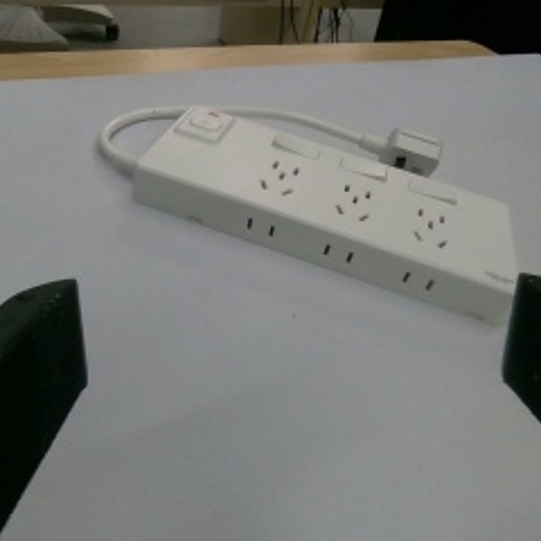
Operator: Give me the longest visible dimension of the power strip. Use m.
Robot: 0.209 m.
Operator: What's the range from the camera to the power strip in m?
Robot: 0.264 m.
